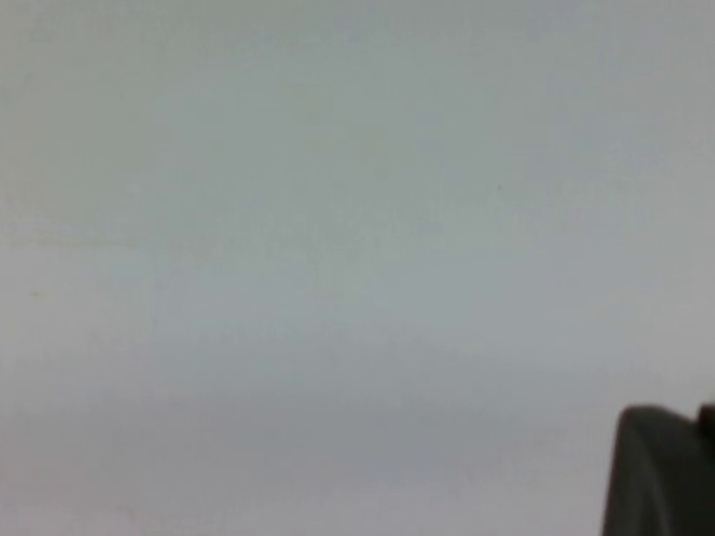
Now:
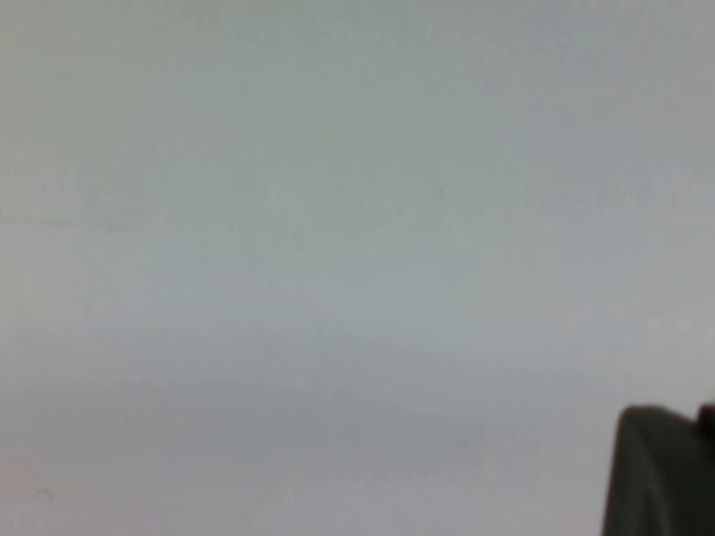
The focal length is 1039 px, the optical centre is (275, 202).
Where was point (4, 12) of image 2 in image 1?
[58, 39]
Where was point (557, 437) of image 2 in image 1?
hidden
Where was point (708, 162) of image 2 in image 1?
out of view
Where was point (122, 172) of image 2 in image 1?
[181, 187]
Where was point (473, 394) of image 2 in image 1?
[543, 387]
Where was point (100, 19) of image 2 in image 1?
[151, 38]
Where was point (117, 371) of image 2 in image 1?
[188, 384]
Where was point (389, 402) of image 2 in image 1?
[458, 400]
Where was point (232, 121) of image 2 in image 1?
[286, 129]
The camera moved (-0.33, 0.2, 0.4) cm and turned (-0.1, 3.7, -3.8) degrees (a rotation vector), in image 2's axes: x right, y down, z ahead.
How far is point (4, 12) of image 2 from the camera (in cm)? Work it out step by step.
Match in image 1: (58, 39)
Lens distortion: small
With the camera's turn undone = (58, 39) rotated by (0.1, -3.7, 3.8) degrees = (-1, 18)
Parallax in y = 18 − 12 = 6 px, too small to triangulate
Estimated depth ≈ 46.0 cm
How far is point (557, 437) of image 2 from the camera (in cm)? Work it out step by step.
Match in image 1: hidden, so can't triangulate
Estimated depth ≈ 31.2 cm
